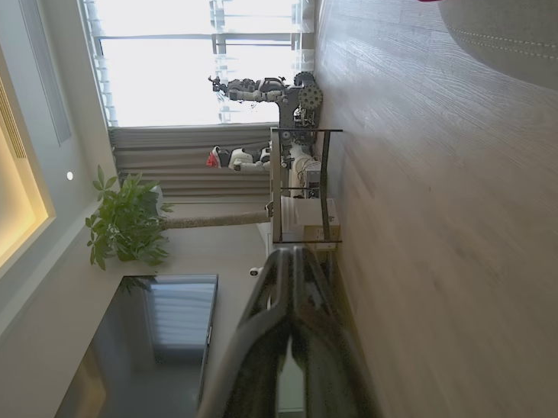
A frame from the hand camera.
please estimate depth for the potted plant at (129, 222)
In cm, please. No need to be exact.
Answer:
around 421 centimeters
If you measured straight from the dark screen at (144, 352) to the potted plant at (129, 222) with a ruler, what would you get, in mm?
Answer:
around 1753 millimeters
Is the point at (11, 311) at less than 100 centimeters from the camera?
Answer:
no
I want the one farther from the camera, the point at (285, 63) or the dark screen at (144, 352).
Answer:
the point at (285, 63)
